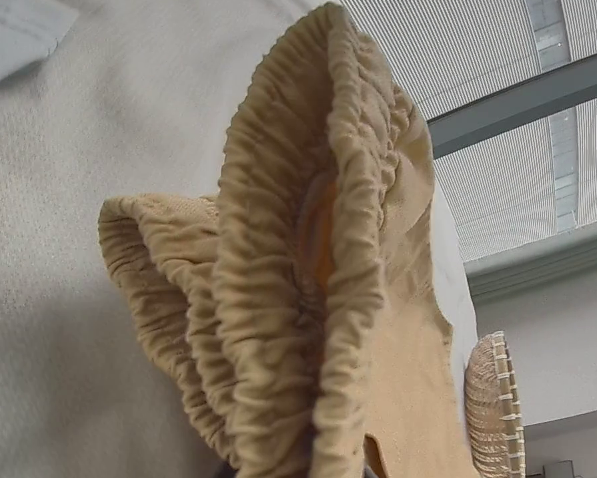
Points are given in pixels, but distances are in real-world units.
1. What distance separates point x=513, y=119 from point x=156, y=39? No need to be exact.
Estimated: 139 centimeters.
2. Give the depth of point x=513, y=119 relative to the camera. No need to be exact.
116 centimeters, roughly.
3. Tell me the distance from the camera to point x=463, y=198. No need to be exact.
Its depth is about 151 centimeters.
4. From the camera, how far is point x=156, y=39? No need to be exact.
14 centimeters, roughly.
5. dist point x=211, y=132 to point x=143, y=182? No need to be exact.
About 5 centimeters apart.
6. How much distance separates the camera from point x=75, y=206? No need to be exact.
About 9 centimeters.
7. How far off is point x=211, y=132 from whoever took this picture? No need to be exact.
It's roughly 15 centimeters from the lens.
